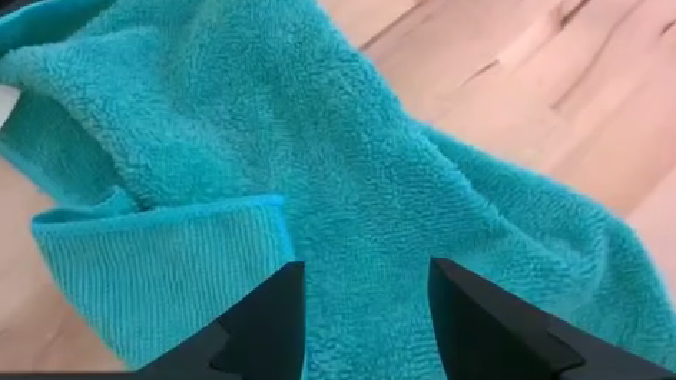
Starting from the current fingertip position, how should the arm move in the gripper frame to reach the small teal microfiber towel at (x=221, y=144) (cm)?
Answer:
5.0 to the left, then 1.4 up, then 8.0 forward
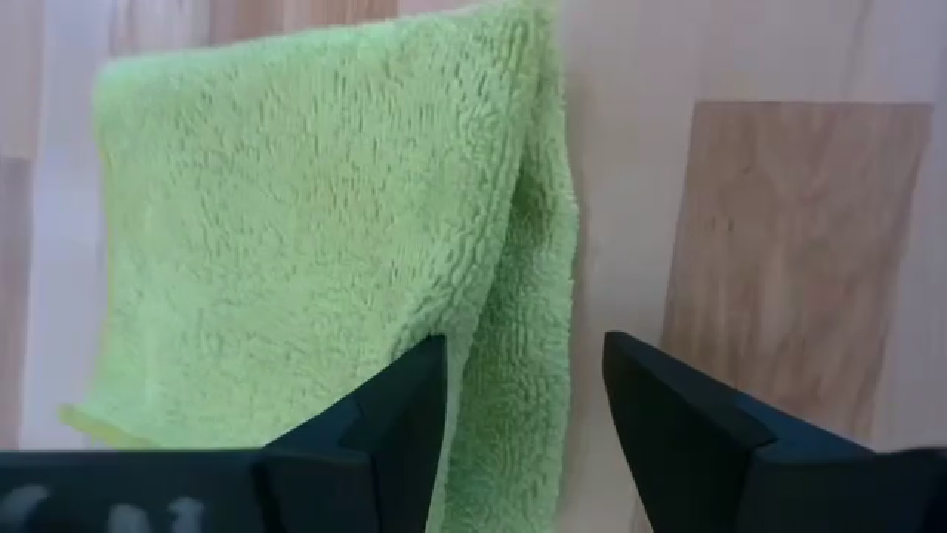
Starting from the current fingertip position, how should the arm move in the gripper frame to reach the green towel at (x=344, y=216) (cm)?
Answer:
4.9 to the left, then 2.3 up, then 4.0 forward
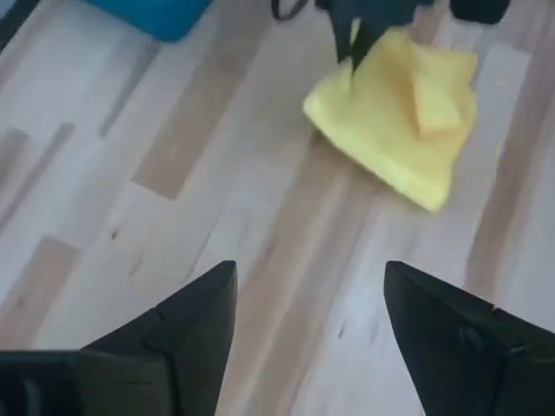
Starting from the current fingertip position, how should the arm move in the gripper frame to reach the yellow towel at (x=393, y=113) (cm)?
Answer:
9.5 to the right, then 2.0 up, then 25.0 forward
